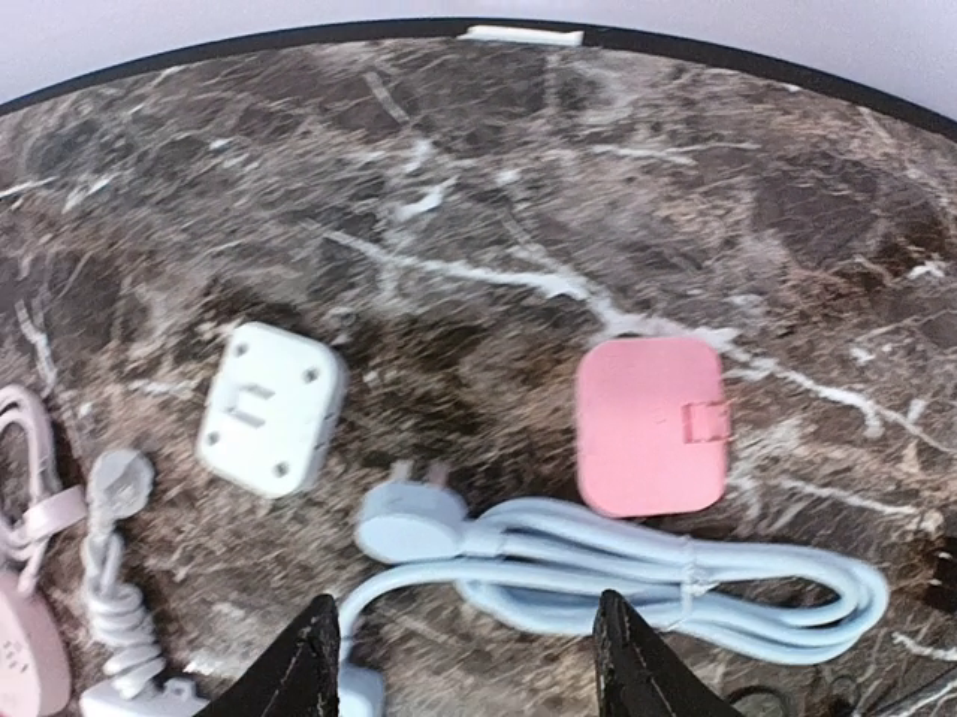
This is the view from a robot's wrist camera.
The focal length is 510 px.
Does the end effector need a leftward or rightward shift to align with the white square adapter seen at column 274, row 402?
Left, that's it.
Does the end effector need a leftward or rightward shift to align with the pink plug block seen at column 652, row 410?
Right, that's it.
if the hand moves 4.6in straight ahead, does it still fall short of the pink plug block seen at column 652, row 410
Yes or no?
no
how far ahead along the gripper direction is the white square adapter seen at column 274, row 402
0.107m in the pointing direction.
